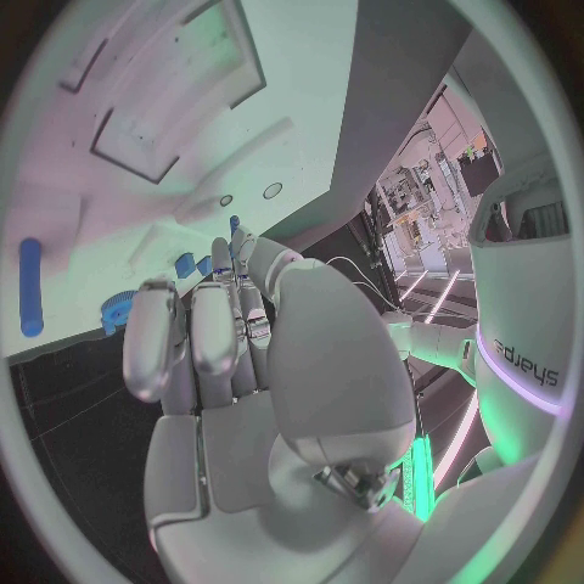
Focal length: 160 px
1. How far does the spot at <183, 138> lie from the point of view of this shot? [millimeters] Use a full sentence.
The estimated depth of the spot at <183, 138> from the camera is 53 millimeters.
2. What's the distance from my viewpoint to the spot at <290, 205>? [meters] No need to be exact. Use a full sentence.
Looking through the camera, the spot at <290, 205> is about 0.22 meters away.
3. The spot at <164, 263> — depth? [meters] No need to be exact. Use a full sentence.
From where the picture was taken, the spot at <164, 263> is about 0.16 meters away.
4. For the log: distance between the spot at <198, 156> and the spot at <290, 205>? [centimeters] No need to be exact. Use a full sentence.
Measured in 3D, the distance from the spot at <198, 156> to the spot at <290, 205> is 16 centimeters.
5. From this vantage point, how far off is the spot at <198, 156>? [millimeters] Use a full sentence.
The spot at <198, 156> lies at roughly 80 millimeters from the camera.
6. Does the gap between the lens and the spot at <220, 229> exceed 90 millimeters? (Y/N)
Y
